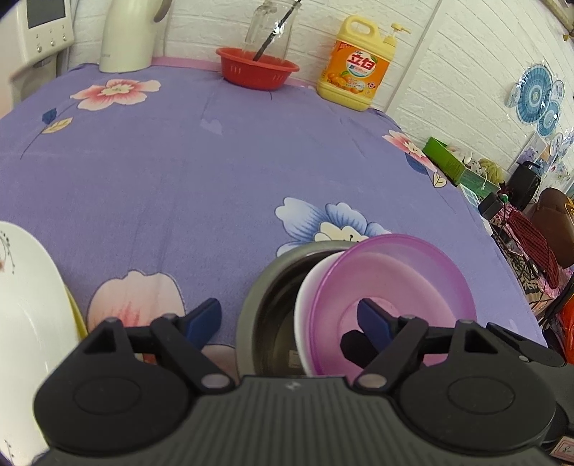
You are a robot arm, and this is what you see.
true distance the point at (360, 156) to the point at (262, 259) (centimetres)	27
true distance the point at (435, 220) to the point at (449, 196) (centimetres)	12
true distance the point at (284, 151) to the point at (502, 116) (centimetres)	104
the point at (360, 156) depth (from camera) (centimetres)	39
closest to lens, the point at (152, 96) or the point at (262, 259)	point at (262, 259)
